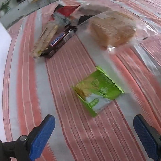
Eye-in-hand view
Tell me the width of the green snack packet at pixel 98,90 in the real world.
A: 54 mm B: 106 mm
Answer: A
